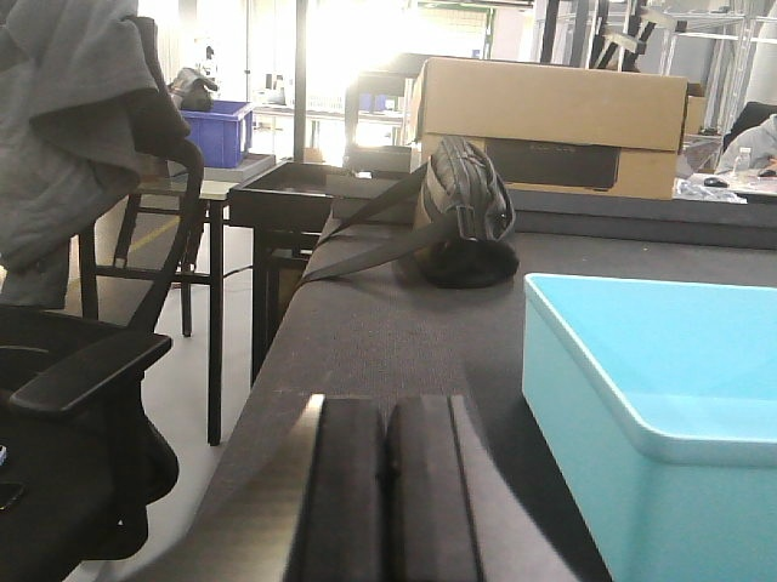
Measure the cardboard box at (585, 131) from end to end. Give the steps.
Physical size: about 47.8 cm
Edge pixels: (411, 115), (680, 140)
Size in pixels = sqrt((680 - 411)^2 + (140 - 115)^2) = 270 px
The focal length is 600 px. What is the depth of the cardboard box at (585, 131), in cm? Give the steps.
Distance = focal length * physical size / size in pixels = 600 * 47.8 / 270 = 106.2 cm
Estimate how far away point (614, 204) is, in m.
1.075
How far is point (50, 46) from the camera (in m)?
0.981
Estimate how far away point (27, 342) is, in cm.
108.4
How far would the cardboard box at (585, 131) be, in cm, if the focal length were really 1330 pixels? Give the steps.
Distance = focal length * physical size / size in pixels = 1330 * 47.8 / 270 = 235.5 cm
